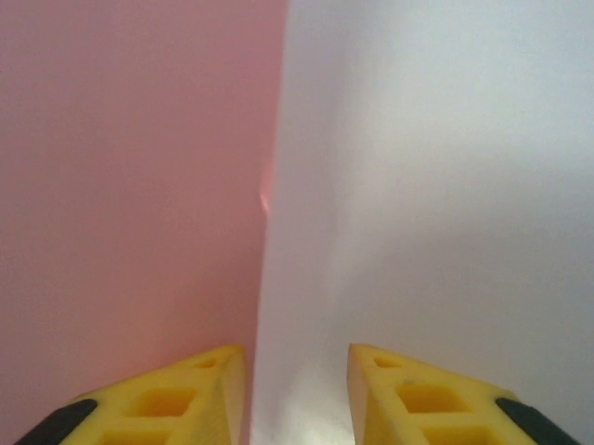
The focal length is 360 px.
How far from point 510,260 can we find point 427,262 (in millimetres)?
19

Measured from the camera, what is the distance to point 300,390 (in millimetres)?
107

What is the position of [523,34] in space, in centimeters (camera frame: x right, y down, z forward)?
(5.5, -4.6, 8.8)

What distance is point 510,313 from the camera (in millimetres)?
79

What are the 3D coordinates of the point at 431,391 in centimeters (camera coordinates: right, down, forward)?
(2.6, 3.4, 7.1)

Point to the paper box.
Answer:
[131, 185]

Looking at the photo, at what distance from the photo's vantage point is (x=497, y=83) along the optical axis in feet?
0.295

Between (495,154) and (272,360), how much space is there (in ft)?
0.268

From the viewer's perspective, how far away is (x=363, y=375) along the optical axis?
7.7 cm

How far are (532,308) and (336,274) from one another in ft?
0.155

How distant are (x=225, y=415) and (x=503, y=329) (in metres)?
0.062

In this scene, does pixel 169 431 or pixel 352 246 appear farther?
pixel 352 246

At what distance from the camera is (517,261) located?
0.263ft

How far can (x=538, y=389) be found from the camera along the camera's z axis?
0.074 meters

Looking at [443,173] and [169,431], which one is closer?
[169,431]

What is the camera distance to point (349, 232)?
0.337 ft

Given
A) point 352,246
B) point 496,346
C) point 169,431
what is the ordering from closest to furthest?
point 169,431 → point 496,346 → point 352,246

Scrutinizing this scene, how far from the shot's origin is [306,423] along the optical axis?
0.103 meters
